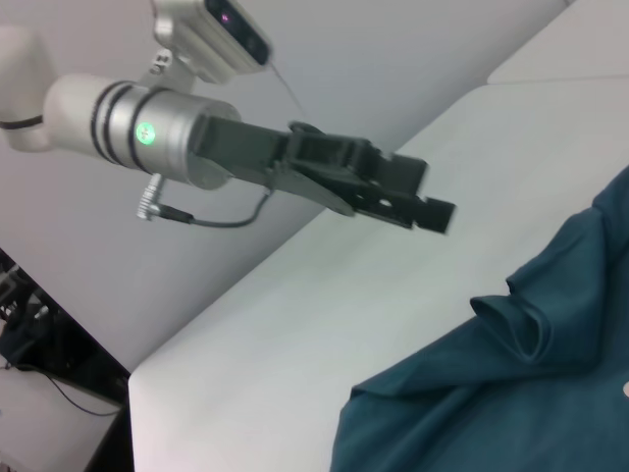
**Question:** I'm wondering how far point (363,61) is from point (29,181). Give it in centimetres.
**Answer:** About 44.7 centimetres

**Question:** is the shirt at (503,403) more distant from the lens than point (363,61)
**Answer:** No

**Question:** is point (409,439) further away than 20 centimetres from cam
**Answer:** Yes

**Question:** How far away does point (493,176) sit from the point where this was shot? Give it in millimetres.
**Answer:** About 599 millimetres

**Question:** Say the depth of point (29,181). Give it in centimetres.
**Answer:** About 72.0 centimetres

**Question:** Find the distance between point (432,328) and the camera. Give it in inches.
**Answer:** About 18.4 inches

